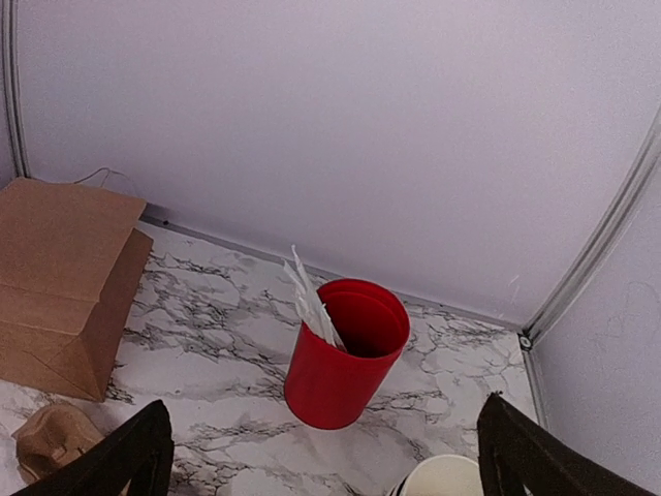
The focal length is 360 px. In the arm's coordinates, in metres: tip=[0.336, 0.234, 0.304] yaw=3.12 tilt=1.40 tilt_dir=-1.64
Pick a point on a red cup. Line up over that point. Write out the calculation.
Red cup: pixel (332, 384)
Where the gripper would land: below the image
Offset right in the image ≈ 0.054 m
Offset up in the image ≈ 0.140 m
Image right, in the arm's axes = (cos(yaw), sin(yaw)) = (cos(3.12), sin(3.12)) = (-1.000, 0.022)
Image up, in the arm's axes = (-sin(yaw), cos(yaw)) = (-0.022, -1.000)
Move = offset right × image right + offset up × image up = 0.054 × (-1.000, 0.022) + 0.140 × (-0.022, -1.000) = (-0.057, -0.139) m
New position = tip + move = (0.336, 0.234) + (-0.057, -0.139) = (0.279, 0.095) m
Length of the move = √((-0.057)² + (-0.139)²) = 0.150 m
Lined up before moving (within 0.02 m)? 0.150 ≥ 0.02, so no
